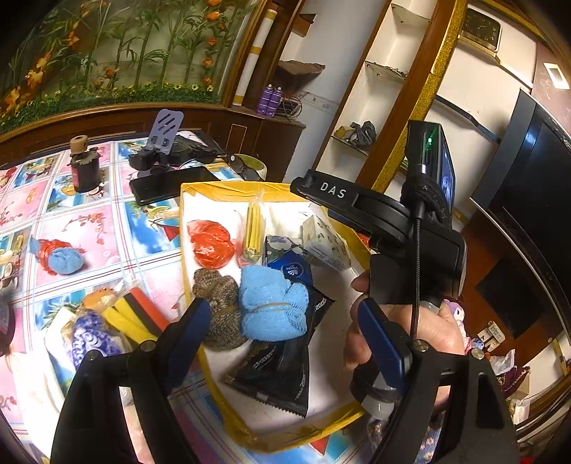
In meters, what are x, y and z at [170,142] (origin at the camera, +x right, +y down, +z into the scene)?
(-0.198, -0.170, 0.318)

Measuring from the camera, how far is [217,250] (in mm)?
229

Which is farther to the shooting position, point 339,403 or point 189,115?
point 189,115

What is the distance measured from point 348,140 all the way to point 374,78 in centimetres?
46.6

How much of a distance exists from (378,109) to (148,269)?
1.396 metres

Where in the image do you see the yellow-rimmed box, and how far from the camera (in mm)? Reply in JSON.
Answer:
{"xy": [228, 187], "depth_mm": 319}

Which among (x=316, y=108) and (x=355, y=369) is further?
(x=316, y=108)

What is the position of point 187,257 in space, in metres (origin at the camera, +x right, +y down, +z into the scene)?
(-0.107, 0.019, 0.224)

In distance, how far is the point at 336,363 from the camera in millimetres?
198

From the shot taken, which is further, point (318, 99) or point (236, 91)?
point (318, 99)

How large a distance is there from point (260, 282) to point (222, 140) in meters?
1.422

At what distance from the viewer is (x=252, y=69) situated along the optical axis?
47.42 inches

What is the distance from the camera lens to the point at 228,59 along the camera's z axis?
39.72 inches

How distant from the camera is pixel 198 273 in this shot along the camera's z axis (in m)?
0.205

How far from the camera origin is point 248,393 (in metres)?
0.141

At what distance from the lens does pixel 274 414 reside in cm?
14.4

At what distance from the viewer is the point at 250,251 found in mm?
226

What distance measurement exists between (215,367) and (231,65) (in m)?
1.521
